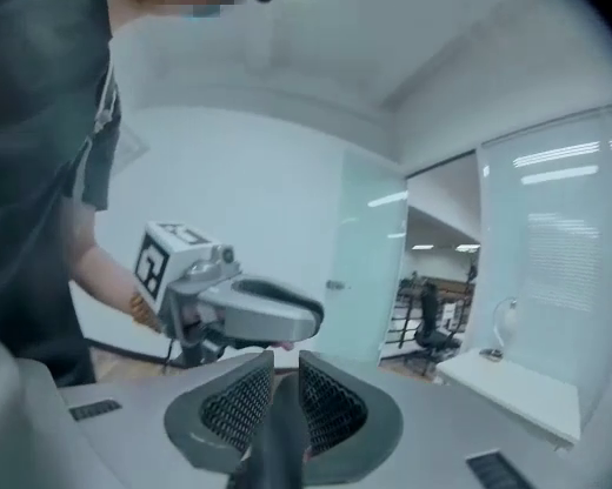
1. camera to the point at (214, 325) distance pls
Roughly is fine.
About 12 centimetres from the camera.
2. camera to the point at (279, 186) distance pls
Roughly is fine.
About 150 centimetres from the camera.
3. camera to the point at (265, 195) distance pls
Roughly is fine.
About 146 centimetres from the camera.
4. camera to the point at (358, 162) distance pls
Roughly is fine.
About 179 centimetres from the camera.
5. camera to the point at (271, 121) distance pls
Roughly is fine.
About 149 centimetres from the camera.
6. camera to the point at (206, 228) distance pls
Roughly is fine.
About 129 centimetres from the camera.
